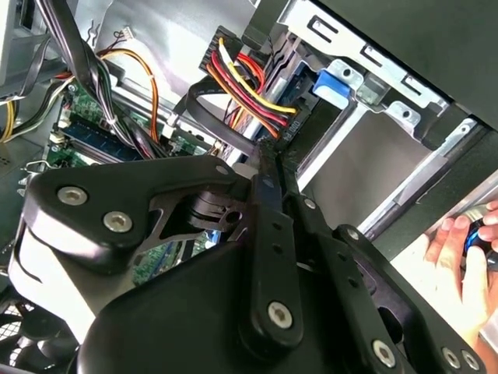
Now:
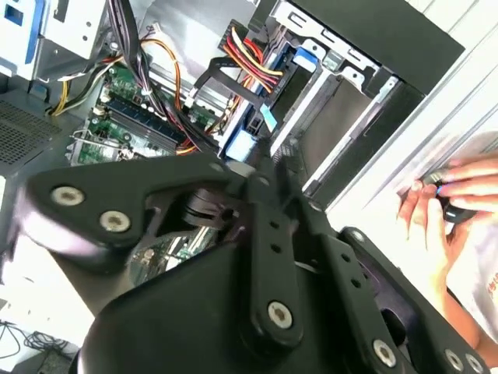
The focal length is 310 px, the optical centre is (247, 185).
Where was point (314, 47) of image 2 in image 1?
[346, 72]
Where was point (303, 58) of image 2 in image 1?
[329, 88]
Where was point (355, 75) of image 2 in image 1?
[406, 114]
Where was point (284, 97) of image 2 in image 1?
[297, 142]
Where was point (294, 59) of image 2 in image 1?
[314, 89]
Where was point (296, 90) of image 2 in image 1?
[315, 133]
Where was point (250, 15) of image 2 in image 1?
[246, 20]
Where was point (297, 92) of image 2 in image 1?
[316, 135]
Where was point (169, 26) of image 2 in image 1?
[144, 31]
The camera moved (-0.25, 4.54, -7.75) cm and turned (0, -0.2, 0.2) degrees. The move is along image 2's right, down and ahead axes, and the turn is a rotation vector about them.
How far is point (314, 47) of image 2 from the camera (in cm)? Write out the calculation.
Match in image 1: (346, 72)
Lens distortion: small
Corrected for the turn = (346, 72) rotated by (0, 0.2, -0.2) degrees = (347, 72)
Parallax in x = 347 - 314 = 33 px
Pixels from centre = 347 - 247 = 100 px
Depth = (focal length × move right - pixels from centre × move ahead) / parallax = (310 × (-0.25) - 100 × (-7.75)) / 33 = (-77.5 - (-775)) / 33 = 697.5 / 33 = 21.1 cm
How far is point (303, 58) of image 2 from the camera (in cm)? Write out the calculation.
Match in image 1: (329, 88)
Lens distortion: small
Corrected for the turn = (329, 88) rotated by (0, 0.2, -0.2) degrees = (330, 88)
Parallax in y = 88 - 58 = 30 px
Pixels from centre = 88 - 185 = -97 px
Depth = (focal length × move down - pixels from centre × move ahead) / parallax = (310 × 4.54 - (-97) × (-7.75)) / 30 = (1407.4 - 751.75) / 30 = 655.65 / 30 = 21.9 cm
